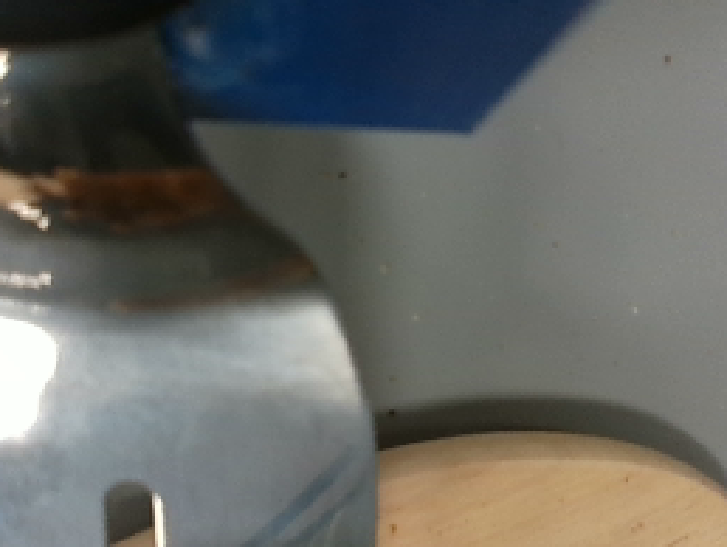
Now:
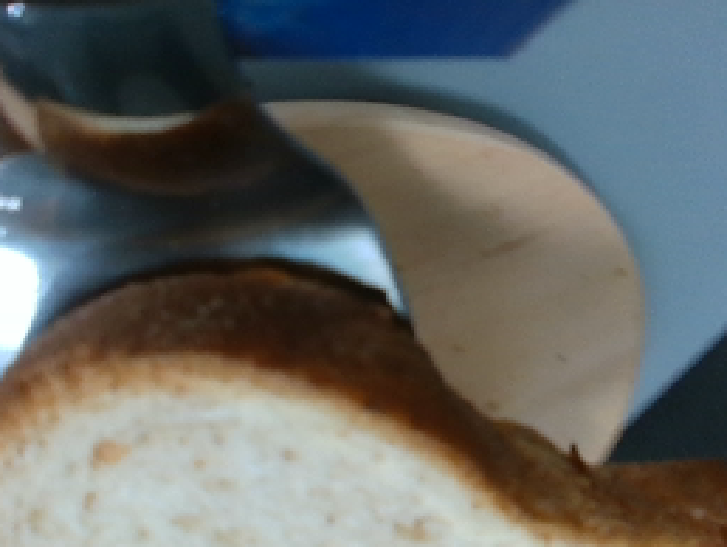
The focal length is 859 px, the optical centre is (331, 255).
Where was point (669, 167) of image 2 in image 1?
out of view
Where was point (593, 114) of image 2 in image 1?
[717, 399]
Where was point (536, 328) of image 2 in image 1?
out of view
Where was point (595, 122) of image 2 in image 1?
[720, 406]
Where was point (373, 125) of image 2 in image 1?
[519, 466]
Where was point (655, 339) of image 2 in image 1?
out of view
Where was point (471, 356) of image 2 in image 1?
out of view
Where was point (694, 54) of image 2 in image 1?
out of view
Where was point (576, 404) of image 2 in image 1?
out of view
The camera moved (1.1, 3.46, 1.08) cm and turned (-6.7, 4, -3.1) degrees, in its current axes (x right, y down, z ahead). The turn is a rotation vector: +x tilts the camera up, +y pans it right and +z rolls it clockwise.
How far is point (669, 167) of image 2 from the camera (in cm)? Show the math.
Same point in image 1: out of view, so can't triangulate
Depth ≈ 15.8 cm
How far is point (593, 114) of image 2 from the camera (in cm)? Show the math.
Same point in image 1: (717, 399)
Lens distortion: small
With the camera's turn undone = (717, 399) rotated by (6.7, -4, 3.1) degrees = (637, 313)
Parallax in y = 313 − 114 = 199 px
Pixels from centre = 313 − 255 = 58 px
Depth = (focal length × move down − pixels from centre × move ahead) ÷ parallax = (859 × 3.46 − 58 × 1.08) ÷ 199 = (2972.14 − 62.64) ÷ 199 = 2909.5 ÷ 199 = 14.6 cm
